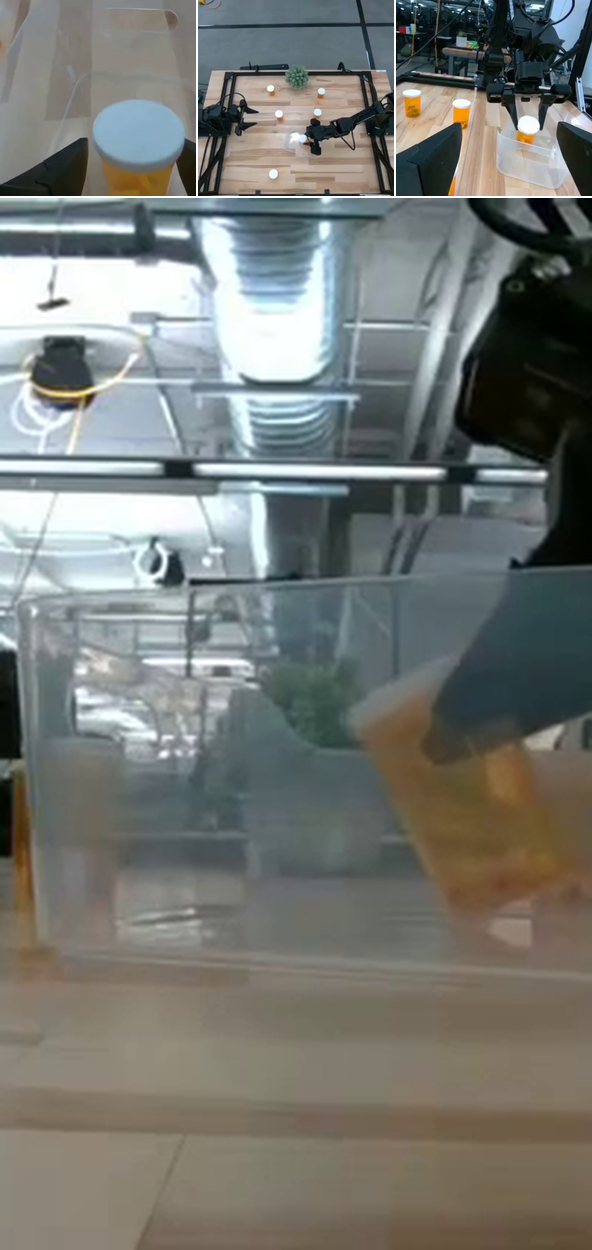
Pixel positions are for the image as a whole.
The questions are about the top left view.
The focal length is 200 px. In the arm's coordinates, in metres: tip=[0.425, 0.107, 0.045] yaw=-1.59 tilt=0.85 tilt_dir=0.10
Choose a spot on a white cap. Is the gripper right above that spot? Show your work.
White cap: pixel (139, 132)
Going straight down, the gripper lands at: (132, 145)
Error right in the picture ≈ 0.004 m
Error up in the picture ≈ 0.000 m
Picture right, in the arm's axes = (cos(yaw), sin(yaw)) = (cos(-1.59), sin(-1.59)) = (-0.019, -1.000)
Picture up, in the arm's axes = (-sin(yaw), cos(yaw)) = (1.000, -0.019)
Move = error right * picture right + error up * picture up = 0.004 * (-0.019, -1.000) + 0.000 * (1.000, -0.019) = (0.000, -0.004) m
Goal = tip + move = (0.425, 0.107) + (0.000, -0.004) = (0.425, 0.103) m
Length of the move = sqrt(0.000^2 + (-0.004)^2) = 0.004 m
Lined up (within 0.02 m)? 0.004 < 0.02, so yes
